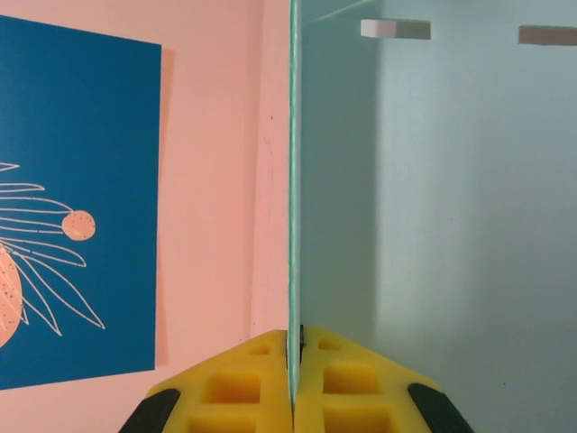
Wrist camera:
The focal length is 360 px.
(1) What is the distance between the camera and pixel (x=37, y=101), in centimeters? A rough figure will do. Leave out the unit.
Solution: 40
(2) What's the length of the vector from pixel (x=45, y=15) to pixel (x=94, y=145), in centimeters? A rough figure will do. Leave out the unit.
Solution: 15
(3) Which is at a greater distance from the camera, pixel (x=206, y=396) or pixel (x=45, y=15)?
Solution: pixel (x=45, y=15)
